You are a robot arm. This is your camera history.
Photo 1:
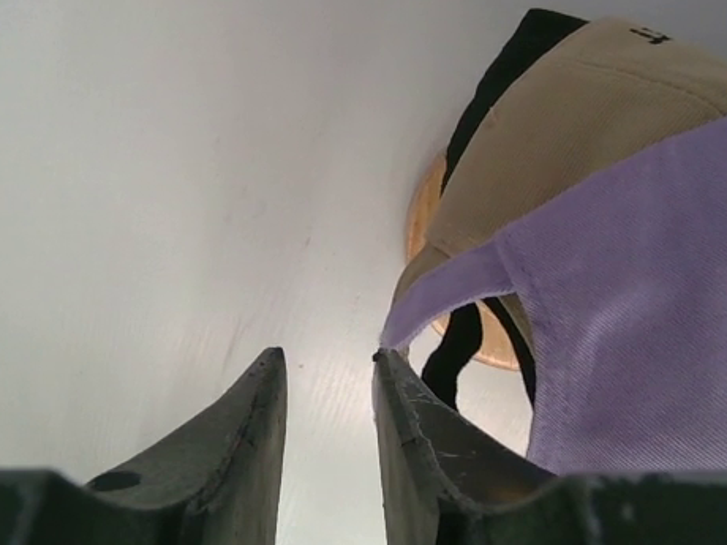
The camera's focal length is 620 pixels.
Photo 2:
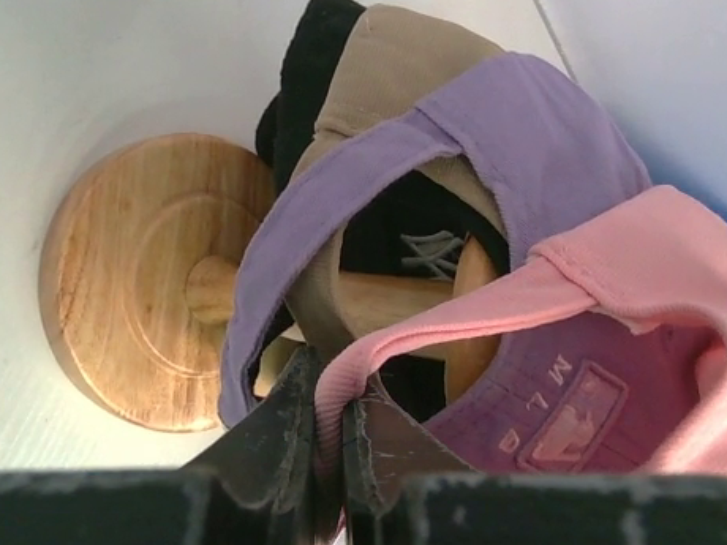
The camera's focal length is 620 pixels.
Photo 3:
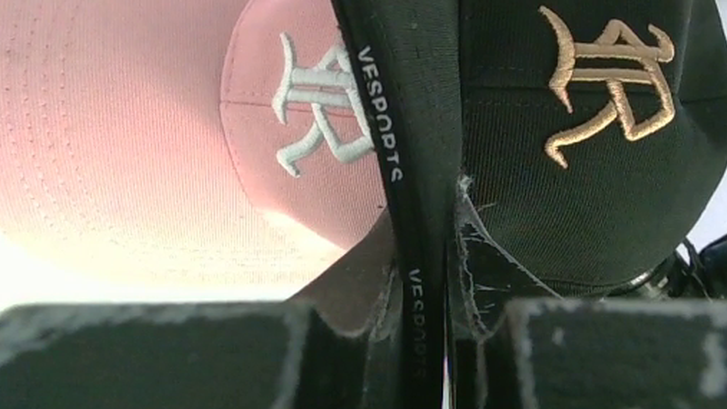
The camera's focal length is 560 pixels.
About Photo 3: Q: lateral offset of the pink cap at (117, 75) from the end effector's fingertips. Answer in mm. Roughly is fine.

Left by 84 mm

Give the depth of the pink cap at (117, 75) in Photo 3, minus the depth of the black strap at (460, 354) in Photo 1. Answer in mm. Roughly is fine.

-58 mm

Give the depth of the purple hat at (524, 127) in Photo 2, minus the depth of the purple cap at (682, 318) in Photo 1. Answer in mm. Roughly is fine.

42 mm

